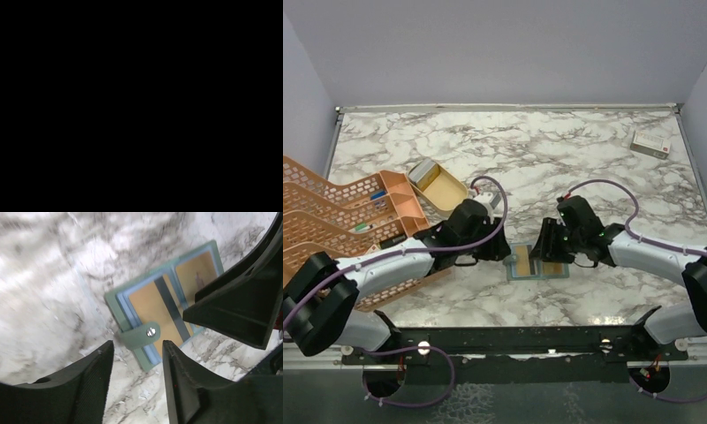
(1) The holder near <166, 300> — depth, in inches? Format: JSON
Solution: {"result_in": 8.8}
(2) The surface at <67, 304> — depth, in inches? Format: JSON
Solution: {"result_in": 7.4}
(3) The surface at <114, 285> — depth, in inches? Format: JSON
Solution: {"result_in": 8.1}
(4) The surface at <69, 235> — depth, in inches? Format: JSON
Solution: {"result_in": 7.2}
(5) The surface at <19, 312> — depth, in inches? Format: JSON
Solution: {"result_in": 6.8}
